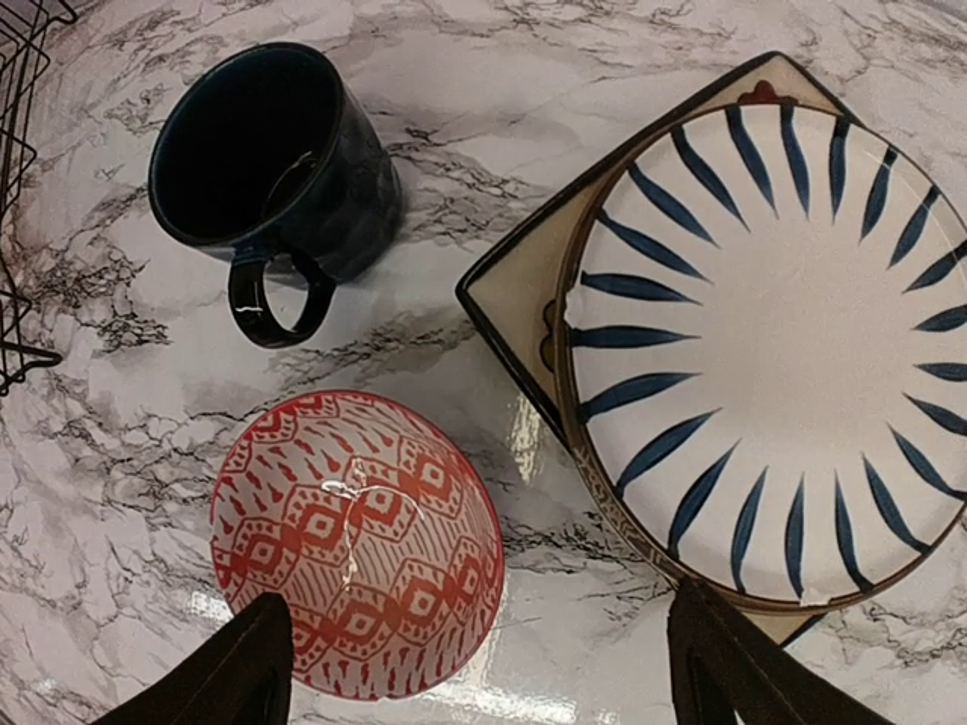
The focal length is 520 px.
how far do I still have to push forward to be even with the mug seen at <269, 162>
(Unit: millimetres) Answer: 194 millimetres.
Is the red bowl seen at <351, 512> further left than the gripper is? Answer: Yep.
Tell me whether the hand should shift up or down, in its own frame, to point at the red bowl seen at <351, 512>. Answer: Down.
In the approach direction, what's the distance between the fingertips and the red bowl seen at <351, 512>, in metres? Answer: 0.107 metres.
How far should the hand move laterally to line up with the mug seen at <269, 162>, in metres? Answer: Left by 0.101 metres.
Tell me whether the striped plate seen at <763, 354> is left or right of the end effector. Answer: Right.
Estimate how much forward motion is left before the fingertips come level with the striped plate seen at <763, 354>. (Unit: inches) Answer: 3.9 inches.
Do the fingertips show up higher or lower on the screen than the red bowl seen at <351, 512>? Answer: Lower.
